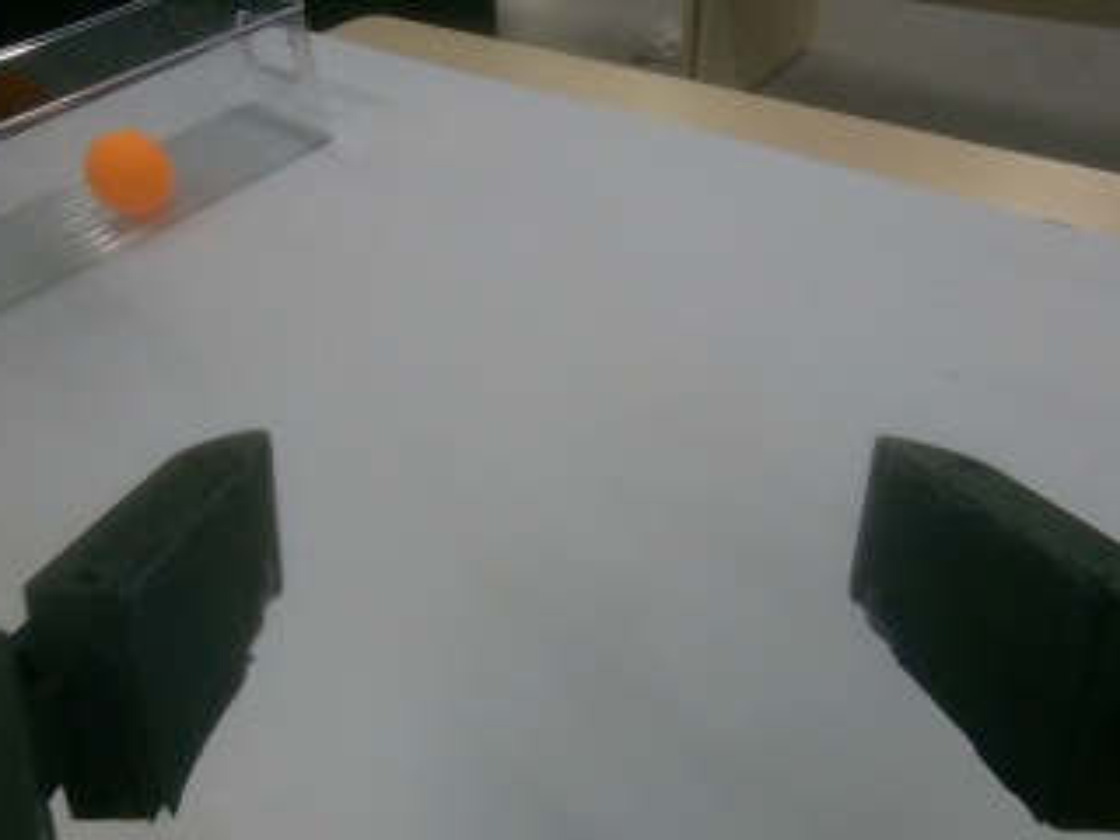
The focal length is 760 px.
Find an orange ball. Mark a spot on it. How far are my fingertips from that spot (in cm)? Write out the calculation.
Where the fingertips would meet: pixel (555, 464), depth ≈ 11.2 cm
Orange ball: pixel (131, 169), depth ≈ 36.5 cm
Ahead = object depth - fingertip depth = 36.5 - 11.2 = 25.3 cm
Right of the fingertips ≈ -18.4 cm
Down from the fingertips ≈ -12.7 cm
Straight-line distance = √(ahead² + right² + down²) = √(25.3² + (-18.4)² + (-12.7)²) = 33.8 cm
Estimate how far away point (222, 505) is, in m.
0.077
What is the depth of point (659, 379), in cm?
27.7
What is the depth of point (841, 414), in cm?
25.6
